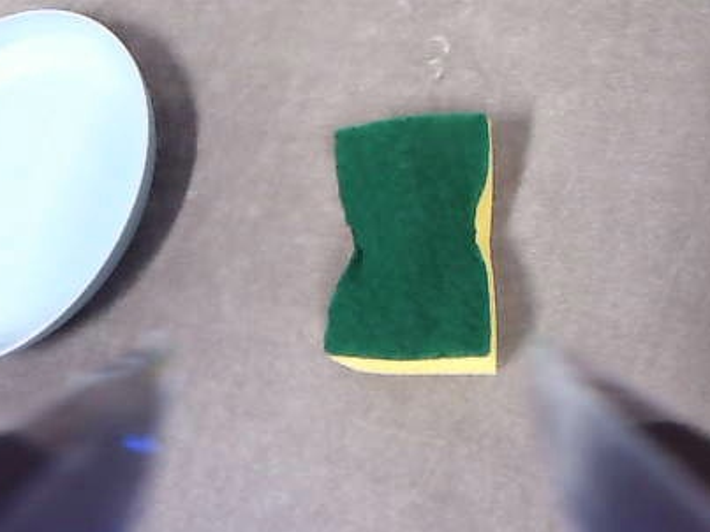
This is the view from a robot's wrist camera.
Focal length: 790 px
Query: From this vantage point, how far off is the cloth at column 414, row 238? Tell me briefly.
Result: Looking through the camera, the cloth at column 414, row 238 is about 30.9 cm away.
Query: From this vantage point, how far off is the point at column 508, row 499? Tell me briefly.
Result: Looking through the camera, the point at column 508, row 499 is about 30.5 cm away.
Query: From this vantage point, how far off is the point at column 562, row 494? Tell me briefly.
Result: Looking through the camera, the point at column 562, row 494 is about 11.2 cm away.
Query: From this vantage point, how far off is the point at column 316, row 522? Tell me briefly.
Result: Looking through the camera, the point at column 316, row 522 is about 33.0 cm away.
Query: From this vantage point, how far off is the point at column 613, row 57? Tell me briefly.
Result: Looking through the camera, the point at column 613, row 57 is about 33.5 cm away.
